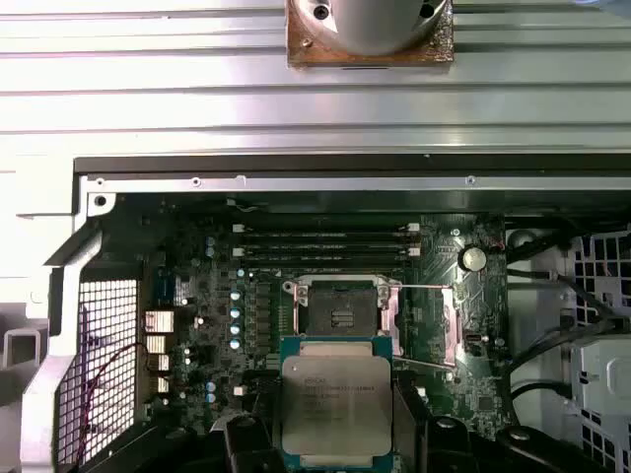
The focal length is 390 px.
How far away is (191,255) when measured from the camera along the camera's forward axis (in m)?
0.345

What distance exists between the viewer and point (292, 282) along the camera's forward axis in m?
0.340

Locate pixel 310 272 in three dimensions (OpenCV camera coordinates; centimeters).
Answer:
(-0.3, 2.8, 34.1)

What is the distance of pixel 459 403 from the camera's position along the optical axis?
1.087 feet

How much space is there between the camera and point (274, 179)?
0.196m

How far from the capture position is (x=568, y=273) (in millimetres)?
350

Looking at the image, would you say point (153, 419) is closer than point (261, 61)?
Yes

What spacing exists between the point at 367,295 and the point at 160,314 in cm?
17.1

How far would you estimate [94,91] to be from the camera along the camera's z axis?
0.376m

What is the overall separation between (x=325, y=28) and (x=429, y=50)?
0.324ft

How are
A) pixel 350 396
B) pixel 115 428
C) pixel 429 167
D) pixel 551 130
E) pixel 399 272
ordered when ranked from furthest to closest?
pixel 551 130
pixel 399 272
pixel 115 428
pixel 429 167
pixel 350 396

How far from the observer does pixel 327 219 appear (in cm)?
34.3

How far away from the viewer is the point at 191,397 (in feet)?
1.099

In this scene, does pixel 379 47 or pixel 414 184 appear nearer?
pixel 414 184

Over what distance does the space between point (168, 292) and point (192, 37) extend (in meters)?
0.245

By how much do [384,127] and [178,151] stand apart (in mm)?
195

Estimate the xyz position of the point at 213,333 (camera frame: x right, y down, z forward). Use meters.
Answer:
(-0.087, 0.081, 0.340)

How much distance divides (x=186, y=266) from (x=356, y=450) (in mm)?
240

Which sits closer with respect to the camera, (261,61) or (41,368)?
(41,368)

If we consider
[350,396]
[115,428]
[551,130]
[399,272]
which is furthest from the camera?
[551,130]

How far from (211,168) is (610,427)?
0.352 meters

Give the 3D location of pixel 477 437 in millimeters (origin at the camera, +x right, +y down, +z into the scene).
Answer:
(47, 56, 110)

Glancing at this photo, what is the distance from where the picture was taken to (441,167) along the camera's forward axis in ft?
0.636
